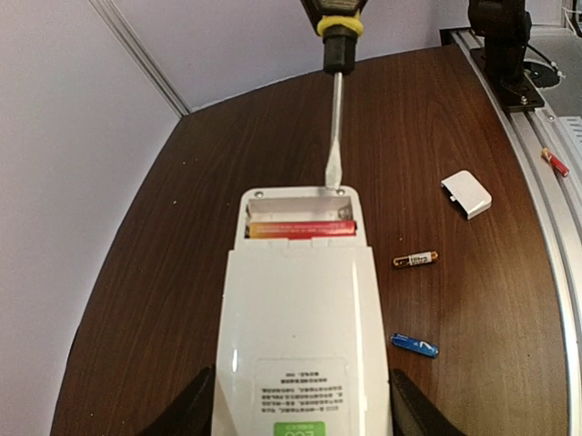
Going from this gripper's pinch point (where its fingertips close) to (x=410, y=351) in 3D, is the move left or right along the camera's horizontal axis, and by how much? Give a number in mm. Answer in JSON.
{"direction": "right", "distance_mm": 97}

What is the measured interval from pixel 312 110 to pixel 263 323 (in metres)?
0.485

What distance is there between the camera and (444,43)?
545 mm

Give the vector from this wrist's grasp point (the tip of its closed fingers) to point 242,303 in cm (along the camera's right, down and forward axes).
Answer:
(-2.0, -2.7, 0.7)

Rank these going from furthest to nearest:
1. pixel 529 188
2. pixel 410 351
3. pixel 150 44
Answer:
pixel 150 44 > pixel 529 188 > pixel 410 351

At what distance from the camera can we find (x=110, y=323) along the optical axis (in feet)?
1.372

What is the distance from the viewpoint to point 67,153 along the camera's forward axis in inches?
19.24

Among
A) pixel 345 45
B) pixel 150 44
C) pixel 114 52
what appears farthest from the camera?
pixel 150 44

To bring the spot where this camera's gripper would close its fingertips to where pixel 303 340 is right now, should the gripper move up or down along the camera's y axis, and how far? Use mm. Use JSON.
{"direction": "up", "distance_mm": 18}

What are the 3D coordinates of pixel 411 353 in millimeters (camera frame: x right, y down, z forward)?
(98, 111, 242)

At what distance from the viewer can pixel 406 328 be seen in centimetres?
25.7

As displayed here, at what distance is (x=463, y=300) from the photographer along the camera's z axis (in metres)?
0.248

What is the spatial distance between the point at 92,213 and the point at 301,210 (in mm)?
588

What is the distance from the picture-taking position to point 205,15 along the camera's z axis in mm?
569

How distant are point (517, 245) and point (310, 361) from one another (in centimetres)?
26.9

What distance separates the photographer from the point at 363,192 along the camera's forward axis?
1.203 ft

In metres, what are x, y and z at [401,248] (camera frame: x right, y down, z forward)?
(0.105, 0.022, 0.305)

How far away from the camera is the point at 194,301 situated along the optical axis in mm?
374

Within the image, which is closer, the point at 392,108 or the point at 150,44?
the point at 392,108

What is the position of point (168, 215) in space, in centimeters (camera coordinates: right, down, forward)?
(-23.2, -2.0, 50.9)

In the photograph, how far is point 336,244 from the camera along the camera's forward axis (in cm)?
11.5

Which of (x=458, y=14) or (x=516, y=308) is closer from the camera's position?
(x=516, y=308)

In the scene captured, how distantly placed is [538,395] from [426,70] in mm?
512

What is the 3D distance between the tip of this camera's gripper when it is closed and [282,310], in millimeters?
27

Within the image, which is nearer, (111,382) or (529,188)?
(529,188)

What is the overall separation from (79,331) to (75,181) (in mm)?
298

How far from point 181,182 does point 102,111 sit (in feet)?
0.932
